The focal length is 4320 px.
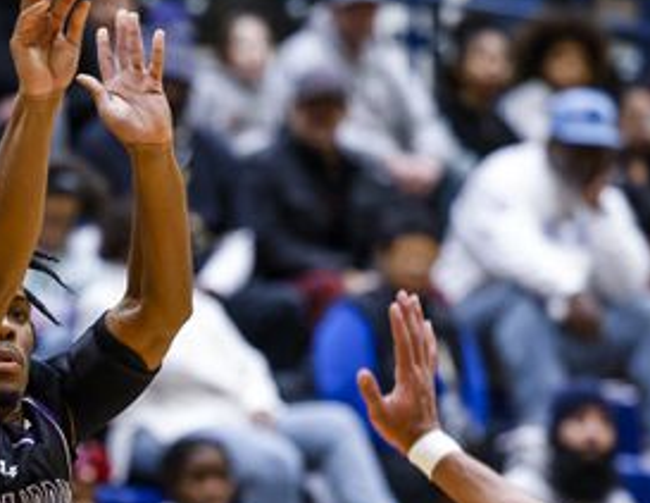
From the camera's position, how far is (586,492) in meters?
13.8

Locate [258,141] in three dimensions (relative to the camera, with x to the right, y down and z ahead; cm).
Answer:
(-27, -44, 1738)

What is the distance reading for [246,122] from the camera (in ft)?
57.8

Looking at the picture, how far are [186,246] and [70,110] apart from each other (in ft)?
31.9

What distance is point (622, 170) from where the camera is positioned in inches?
711

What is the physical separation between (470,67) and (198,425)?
5.15 metres

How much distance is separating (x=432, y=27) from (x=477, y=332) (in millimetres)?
4753

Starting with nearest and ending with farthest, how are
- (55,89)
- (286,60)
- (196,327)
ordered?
(55,89)
(196,327)
(286,60)

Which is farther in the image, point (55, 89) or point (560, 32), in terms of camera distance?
point (560, 32)

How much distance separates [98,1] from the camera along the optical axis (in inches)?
634

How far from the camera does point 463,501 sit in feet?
23.2

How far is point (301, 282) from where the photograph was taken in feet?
52.3

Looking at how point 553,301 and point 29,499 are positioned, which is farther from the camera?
point 553,301

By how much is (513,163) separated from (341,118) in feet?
2.36

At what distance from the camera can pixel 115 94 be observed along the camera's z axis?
6.46 meters

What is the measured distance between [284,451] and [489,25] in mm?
5731

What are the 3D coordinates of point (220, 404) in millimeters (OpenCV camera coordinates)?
(-344, 500, 14156)

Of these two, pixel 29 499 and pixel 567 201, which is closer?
pixel 29 499

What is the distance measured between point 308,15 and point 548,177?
363 cm

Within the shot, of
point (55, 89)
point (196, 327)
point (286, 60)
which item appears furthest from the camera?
point (286, 60)

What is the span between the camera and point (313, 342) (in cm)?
1546

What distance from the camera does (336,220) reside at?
53.7 ft

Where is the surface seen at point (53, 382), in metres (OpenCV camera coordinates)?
(-0.42, 0.20, 6.60)
